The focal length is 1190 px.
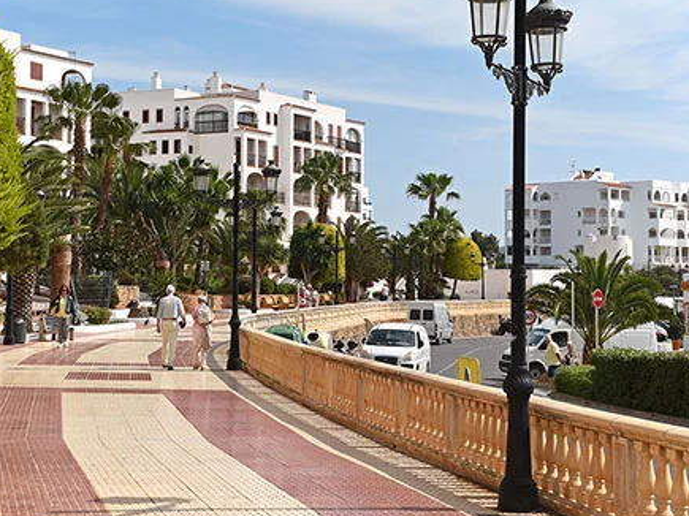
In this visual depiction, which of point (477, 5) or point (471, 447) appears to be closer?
point (477, 5)

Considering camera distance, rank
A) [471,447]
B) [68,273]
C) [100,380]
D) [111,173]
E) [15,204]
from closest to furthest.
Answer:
[15,204], [471,447], [100,380], [68,273], [111,173]

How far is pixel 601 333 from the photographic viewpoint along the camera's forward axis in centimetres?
3976

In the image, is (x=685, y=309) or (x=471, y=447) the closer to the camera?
(x=471, y=447)

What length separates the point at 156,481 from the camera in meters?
11.5

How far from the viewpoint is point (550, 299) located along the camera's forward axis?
4391cm

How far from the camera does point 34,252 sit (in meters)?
30.5

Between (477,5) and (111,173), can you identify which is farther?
(111,173)

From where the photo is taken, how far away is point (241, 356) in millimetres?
30303

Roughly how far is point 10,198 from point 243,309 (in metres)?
59.6

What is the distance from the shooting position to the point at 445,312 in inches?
2798

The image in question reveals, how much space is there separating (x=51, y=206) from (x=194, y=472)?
2261cm

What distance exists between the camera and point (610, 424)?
9.53m

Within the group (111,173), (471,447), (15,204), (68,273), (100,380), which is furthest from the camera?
(111,173)

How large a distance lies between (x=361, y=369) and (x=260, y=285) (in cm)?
6278

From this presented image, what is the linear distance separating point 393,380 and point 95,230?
53.0 meters

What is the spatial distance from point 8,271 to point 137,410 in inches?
517

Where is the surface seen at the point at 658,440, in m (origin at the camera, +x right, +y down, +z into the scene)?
(2.27, 1.32, 8.79)

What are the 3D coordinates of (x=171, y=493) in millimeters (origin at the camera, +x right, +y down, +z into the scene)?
(-1570, 2136, 10832)

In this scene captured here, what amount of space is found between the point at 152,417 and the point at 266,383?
7.39 metres

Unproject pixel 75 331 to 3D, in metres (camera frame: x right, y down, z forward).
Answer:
(-9.90, 2.71, 43.50)

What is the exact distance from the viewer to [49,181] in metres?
32.4

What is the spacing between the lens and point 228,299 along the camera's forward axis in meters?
72.4
